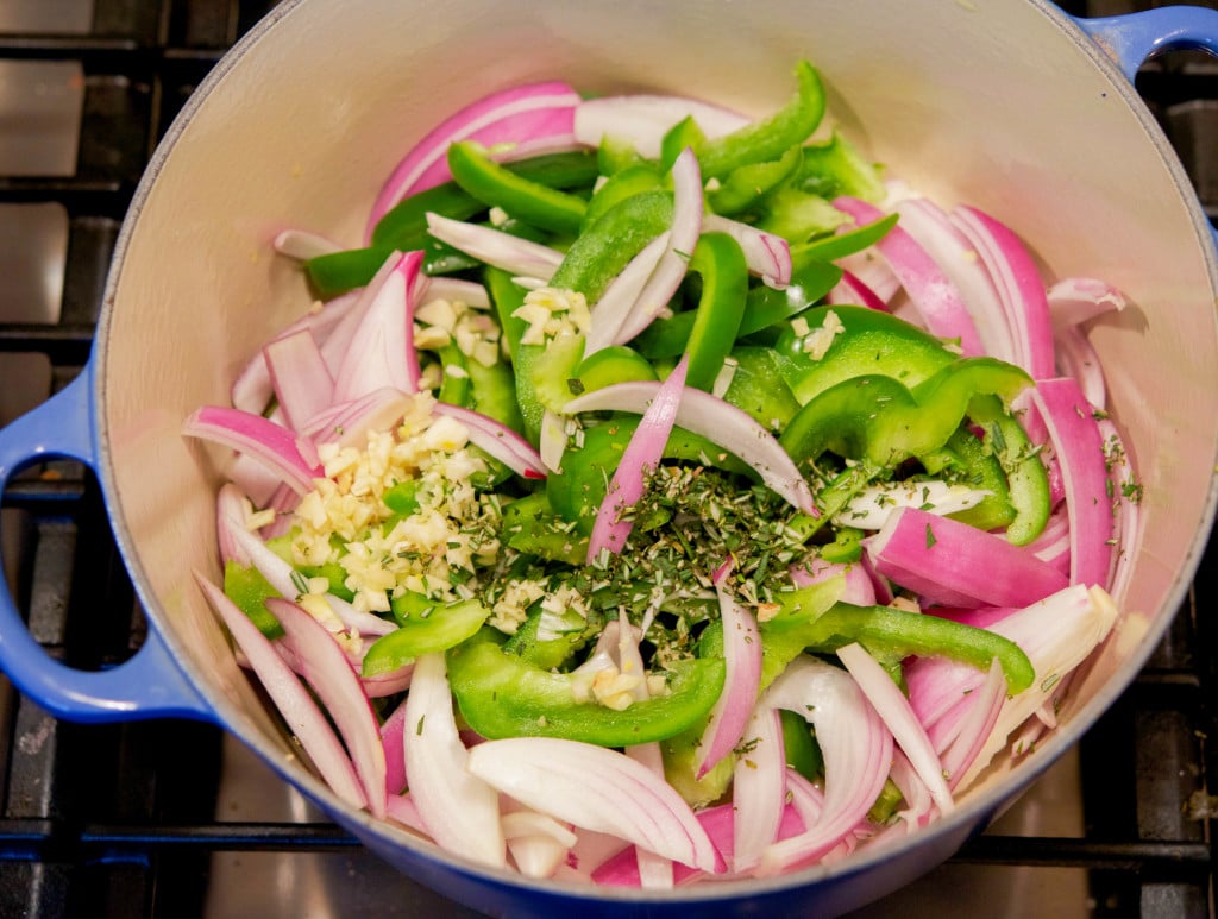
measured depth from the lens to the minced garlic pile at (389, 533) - 44 cm
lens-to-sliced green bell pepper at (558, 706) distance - 42 cm
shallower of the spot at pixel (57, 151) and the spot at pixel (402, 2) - The spot at pixel (402, 2)
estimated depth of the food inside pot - 43 cm
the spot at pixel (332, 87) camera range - 48 cm
